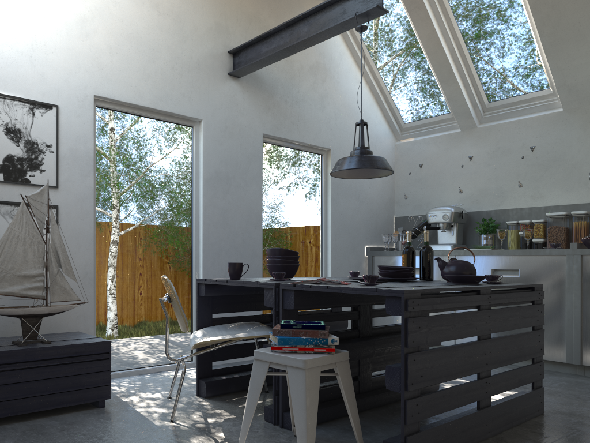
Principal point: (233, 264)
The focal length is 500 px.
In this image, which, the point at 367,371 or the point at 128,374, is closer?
the point at 367,371

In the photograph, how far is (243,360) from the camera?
15.2 feet

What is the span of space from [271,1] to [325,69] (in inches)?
35.7

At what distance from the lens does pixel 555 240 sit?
464 cm

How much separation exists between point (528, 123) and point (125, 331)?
434 centimetres

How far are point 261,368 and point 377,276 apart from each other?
2.62ft

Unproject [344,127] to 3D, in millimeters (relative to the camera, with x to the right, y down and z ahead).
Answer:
(1244, -1503, 5520)

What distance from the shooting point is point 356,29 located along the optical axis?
3.44 meters

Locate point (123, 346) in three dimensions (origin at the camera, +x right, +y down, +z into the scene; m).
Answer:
(-0.87, 0.64, 3.97)

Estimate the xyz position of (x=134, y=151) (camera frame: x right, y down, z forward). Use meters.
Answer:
(-0.78, -0.90, 4.03)

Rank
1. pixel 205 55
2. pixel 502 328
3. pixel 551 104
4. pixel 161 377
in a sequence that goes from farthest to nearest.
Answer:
pixel 551 104 > pixel 205 55 > pixel 161 377 > pixel 502 328

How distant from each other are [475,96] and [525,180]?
3.29 ft

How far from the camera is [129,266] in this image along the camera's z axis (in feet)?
13.1

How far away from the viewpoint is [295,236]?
5.15m

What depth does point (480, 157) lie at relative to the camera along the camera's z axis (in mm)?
5307

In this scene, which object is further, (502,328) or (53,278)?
(53,278)

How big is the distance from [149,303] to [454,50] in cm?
384

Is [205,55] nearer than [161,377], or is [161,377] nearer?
[161,377]

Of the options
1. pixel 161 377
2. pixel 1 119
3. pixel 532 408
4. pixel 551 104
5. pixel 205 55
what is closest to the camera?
pixel 532 408

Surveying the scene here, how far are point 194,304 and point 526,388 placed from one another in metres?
2.64

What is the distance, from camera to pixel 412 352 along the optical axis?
220cm

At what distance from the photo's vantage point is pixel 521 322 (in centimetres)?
289

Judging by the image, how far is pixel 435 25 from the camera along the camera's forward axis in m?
4.80
